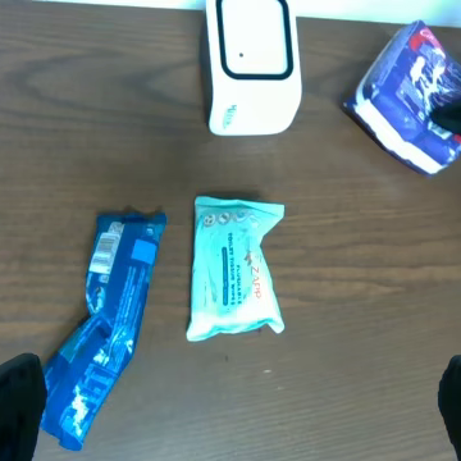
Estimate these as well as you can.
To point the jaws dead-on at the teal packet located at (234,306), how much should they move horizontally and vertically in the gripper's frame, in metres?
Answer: In the gripper's frame, pointing the fingers straight at the teal packet located at (234,306) calls for a shift of 0.004 m to the left and 0.134 m down.
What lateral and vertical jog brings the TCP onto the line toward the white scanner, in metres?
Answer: Along its own axes, the gripper should go toward the white scanner by 0.014 m to the right and 0.028 m up.
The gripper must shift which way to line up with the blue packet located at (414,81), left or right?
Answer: In this image, the blue packet located at (414,81) sits on the gripper's right.
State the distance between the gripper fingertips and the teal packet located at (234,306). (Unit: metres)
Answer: The gap from the gripper tips to the teal packet located at (234,306) is around 0.248 m.
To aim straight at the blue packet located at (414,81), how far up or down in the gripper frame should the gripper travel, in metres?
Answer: Measured in the wrist cam image, the blue packet located at (414,81)'s vertical distance from the end effector's aim line is 0.021 m up.
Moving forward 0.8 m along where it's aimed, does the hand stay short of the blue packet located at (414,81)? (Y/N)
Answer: N.
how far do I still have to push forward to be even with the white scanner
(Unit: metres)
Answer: Only counting the approach direction, the white scanner is forward of the fingertip plane by 0.336 m.
